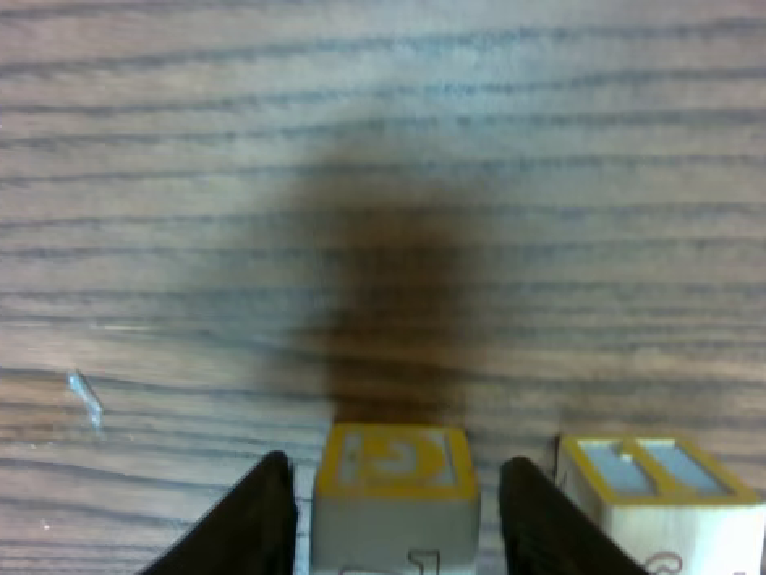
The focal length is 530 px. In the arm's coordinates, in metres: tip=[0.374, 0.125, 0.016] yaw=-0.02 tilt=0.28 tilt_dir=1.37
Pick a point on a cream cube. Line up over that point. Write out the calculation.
Cream cube: at (395, 501)
Where the gripper would land: (410, 481)
Gap right in the picture: about -0.003 m
Gap up in the picture: about 0.003 m
Picture right, in the arm's axes = (cos(yaw), sin(yaw)) = (cos(-0.02), sin(-0.02)) = (1.000, -0.020)
Picture up, in the arm's axes = (-sin(yaw), cos(yaw)) = (0.020, 1.000)
Move = gap right * picture right + gap up * picture up = -0.003 * (1.000, -0.020) + 0.003 * (0.020, 1.000) = (-0.003, 0.003) m
Goal = tip + move = (0.374, 0.125) + (-0.003, 0.003) = (0.371, 0.128) m
Distance to move = sqrt((-0.003)^2 + 0.003^2) = 0.004 m
Already lined up (within 0.02 m)? 0.004 < 0.02, so yes
